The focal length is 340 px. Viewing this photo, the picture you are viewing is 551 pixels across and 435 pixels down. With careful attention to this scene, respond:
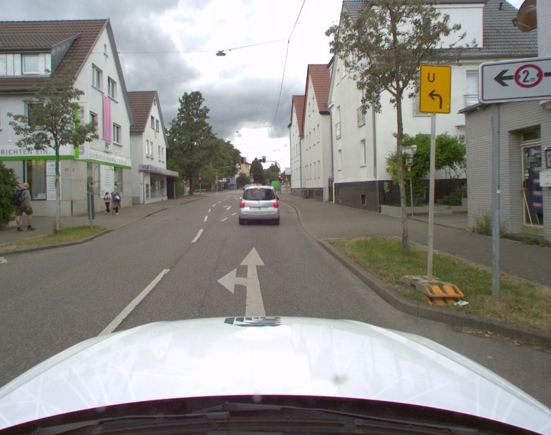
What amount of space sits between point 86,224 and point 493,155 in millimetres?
15337

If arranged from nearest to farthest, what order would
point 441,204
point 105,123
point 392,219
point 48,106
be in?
1. point 48,106
2. point 392,219
3. point 441,204
4. point 105,123

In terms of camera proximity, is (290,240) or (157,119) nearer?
(290,240)

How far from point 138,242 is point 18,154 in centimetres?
1272

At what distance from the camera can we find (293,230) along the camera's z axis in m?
12.1

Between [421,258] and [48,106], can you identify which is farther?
[48,106]

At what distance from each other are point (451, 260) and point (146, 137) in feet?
99.3

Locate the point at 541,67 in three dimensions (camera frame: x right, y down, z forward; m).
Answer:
(3.17, -1.79, 4.26)

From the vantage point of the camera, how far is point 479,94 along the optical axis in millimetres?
4445

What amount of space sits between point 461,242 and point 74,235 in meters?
10.9

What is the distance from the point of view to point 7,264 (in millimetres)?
7138

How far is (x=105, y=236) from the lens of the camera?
37.5ft

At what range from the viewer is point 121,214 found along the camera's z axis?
19.7m

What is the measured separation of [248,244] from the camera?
9.10 m

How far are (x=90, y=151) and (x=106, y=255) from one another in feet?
47.4

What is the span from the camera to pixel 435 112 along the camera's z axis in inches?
182

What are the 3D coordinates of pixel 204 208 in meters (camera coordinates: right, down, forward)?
(-5.35, -0.67, 25.26)

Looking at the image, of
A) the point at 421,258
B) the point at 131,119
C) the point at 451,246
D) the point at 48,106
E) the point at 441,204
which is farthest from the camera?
the point at 131,119

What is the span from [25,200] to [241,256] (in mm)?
9185

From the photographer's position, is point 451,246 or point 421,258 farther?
point 451,246

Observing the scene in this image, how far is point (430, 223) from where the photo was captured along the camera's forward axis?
12.6 m

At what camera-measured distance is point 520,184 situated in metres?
8.87

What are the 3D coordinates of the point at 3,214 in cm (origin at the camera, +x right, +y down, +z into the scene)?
(-1049, -11, 1245)
